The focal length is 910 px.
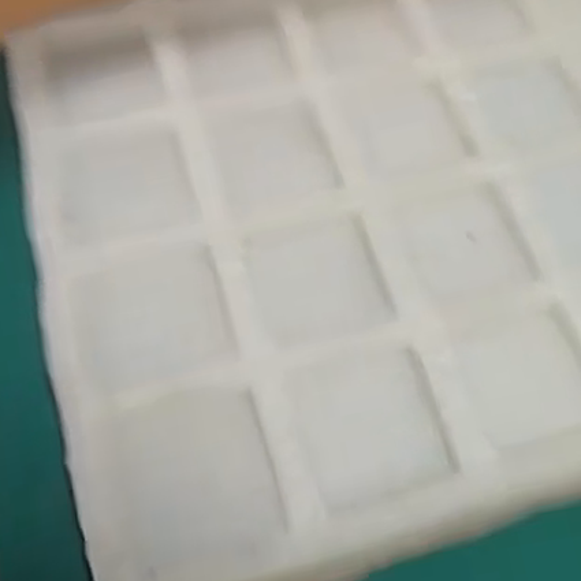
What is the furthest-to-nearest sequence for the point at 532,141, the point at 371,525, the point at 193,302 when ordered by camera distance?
the point at 532,141
the point at 193,302
the point at 371,525

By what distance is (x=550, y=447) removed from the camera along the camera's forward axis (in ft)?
1.167

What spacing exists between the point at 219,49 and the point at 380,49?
84 millimetres

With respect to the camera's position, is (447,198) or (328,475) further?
(447,198)

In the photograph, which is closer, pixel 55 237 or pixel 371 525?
pixel 371 525

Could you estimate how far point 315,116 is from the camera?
436 millimetres

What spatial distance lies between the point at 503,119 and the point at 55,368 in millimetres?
240

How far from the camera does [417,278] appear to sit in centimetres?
40.1

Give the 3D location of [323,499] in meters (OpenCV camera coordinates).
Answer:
(0.013, 0.074, 0.345)

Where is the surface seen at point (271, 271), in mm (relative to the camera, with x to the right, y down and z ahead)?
(-8, -9, 395)

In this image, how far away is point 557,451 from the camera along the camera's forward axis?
35.5 cm

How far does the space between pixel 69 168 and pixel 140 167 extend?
0.031m

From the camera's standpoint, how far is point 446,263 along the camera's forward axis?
405mm

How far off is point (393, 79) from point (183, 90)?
0.105 meters

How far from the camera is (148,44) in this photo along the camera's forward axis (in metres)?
0.459

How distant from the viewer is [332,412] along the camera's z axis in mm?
363

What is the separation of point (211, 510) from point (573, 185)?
0.224 meters

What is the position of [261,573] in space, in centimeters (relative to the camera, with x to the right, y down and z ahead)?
(-0.9, 9.7, 33.5)

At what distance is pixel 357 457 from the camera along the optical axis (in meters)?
0.353

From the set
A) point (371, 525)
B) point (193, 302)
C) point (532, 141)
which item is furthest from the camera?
point (532, 141)

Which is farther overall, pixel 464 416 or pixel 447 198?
pixel 447 198

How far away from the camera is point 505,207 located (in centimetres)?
42.1

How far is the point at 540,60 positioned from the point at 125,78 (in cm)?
21.4
